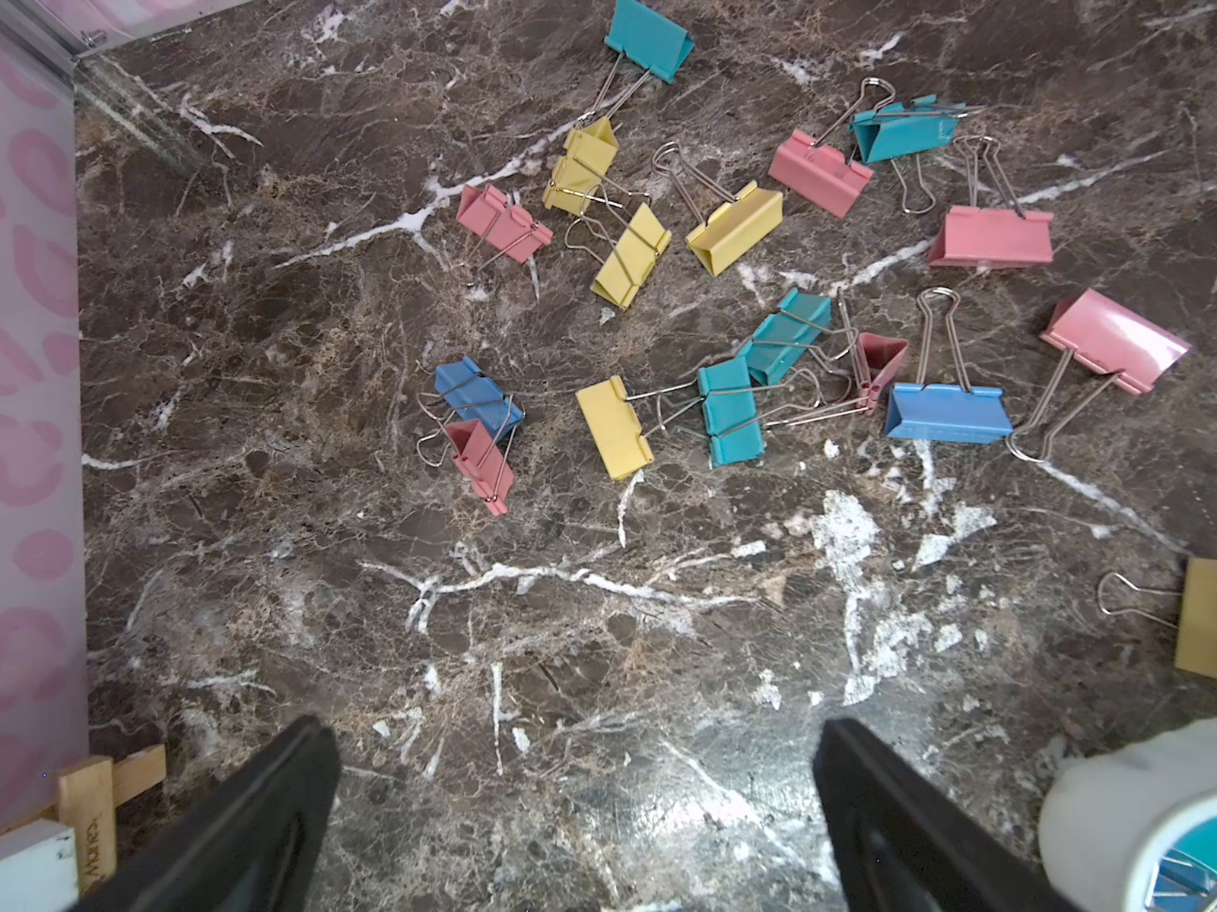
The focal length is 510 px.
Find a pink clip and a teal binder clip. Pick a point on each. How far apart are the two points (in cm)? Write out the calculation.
Pink clip: at (517, 235), depth ≈ 29.9 cm
Teal binder clip: at (897, 131), depth ≈ 27.6 cm
Difference in the image plane ≈ 21.3 cm
Depth difference = 29.9 − 27.6 = 2.3 cm
Straight-line distance = √(difference in the image plane² + depth difference²) = √(21.3² + 2.3²) = 21.4 cm
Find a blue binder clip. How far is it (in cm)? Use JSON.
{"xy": [948, 413], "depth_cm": 25.9}
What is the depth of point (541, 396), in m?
0.308
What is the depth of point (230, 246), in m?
0.355
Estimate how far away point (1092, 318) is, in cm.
25.6
